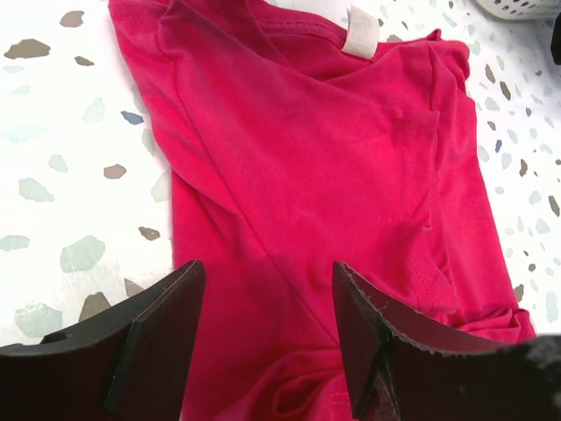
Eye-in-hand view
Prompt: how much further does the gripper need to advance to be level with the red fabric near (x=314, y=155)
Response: Approximately 8.5 cm

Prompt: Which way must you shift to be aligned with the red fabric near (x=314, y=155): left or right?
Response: Right

